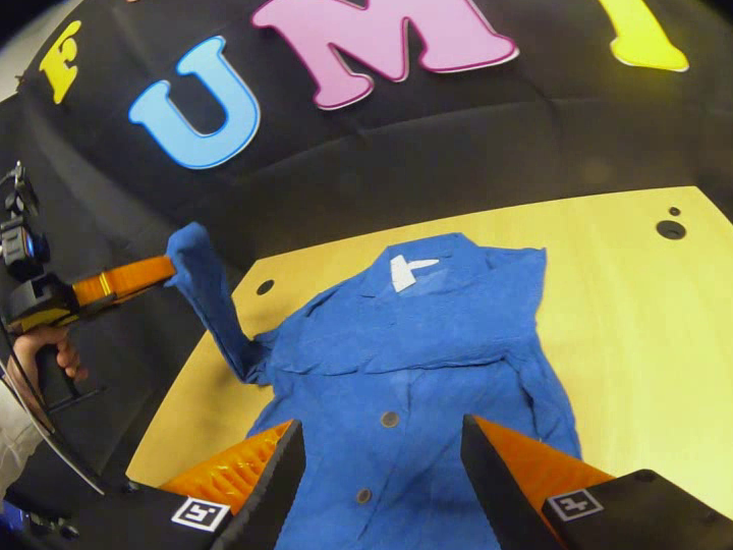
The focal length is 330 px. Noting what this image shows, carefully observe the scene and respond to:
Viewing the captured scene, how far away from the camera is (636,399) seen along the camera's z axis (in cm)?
22.4

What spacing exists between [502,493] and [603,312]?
0.360 m

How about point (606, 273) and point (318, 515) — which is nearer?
point (318, 515)

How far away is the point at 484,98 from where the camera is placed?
1.436 feet

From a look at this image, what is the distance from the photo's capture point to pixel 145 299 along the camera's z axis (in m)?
0.852

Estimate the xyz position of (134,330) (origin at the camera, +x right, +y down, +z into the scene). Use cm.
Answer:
(-80.8, 20.1, 91.6)

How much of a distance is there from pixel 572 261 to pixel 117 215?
1078 millimetres

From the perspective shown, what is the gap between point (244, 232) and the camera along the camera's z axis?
0.846 metres

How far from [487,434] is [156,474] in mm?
692

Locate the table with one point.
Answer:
[698,330]

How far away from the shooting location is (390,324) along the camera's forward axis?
48.5 cm

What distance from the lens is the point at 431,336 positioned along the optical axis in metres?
0.425

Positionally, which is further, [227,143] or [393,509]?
[227,143]

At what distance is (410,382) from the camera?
382 millimetres

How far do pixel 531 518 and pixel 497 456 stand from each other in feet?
0.127

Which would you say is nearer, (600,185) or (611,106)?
(611,106)

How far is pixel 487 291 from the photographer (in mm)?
436

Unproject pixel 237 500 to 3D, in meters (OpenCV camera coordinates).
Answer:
(-0.040, 0.076, 0.071)
